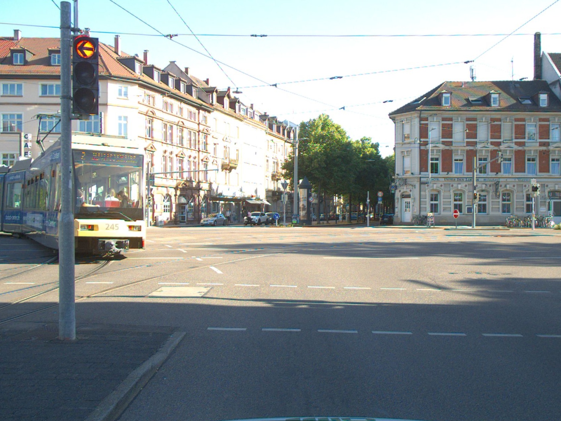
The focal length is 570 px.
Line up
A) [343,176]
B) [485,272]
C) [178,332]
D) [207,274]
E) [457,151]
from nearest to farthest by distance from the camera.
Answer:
1. [178,332]
2. [207,274]
3. [485,272]
4. [457,151]
5. [343,176]

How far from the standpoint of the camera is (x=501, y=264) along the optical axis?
15.2m

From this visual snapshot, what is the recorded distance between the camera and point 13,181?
89.1 ft

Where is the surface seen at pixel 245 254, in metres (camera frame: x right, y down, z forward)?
(-1.06, 1.28, 17.29)

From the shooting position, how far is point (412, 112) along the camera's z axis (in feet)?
187

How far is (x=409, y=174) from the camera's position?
192 ft

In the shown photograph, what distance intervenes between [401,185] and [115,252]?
1883 inches

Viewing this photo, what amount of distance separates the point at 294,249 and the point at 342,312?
11.1 m

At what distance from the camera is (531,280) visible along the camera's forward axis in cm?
1205

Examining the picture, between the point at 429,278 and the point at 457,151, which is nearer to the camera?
the point at 429,278

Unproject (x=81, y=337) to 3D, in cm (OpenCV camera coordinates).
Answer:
(-219, 133, 634)

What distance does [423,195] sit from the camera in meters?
57.4

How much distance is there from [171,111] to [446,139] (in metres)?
31.6

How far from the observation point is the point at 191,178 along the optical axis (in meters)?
72.0

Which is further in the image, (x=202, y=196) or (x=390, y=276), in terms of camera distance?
(x=202, y=196)

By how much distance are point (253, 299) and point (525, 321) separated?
4.10m

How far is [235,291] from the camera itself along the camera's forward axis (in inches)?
392

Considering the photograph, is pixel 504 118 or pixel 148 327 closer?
pixel 148 327

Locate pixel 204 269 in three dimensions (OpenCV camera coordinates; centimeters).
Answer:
(-176, 130, 1322)

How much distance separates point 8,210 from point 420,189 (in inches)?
1591

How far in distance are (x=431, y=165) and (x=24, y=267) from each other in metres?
54.9

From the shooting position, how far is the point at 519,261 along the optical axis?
1608 centimetres

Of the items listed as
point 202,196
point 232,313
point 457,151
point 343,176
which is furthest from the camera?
point 202,196
